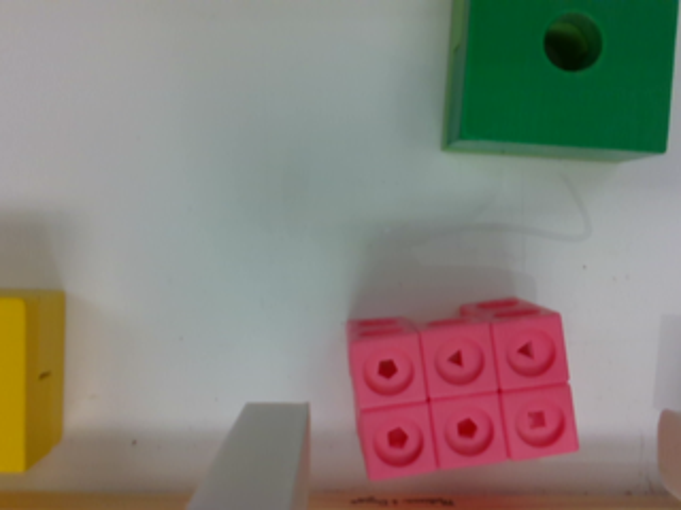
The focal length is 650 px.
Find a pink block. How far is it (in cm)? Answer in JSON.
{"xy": [539, 413], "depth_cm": 16.4}
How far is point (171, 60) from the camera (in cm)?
19.8
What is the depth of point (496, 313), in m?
0.178
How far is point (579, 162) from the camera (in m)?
0.202
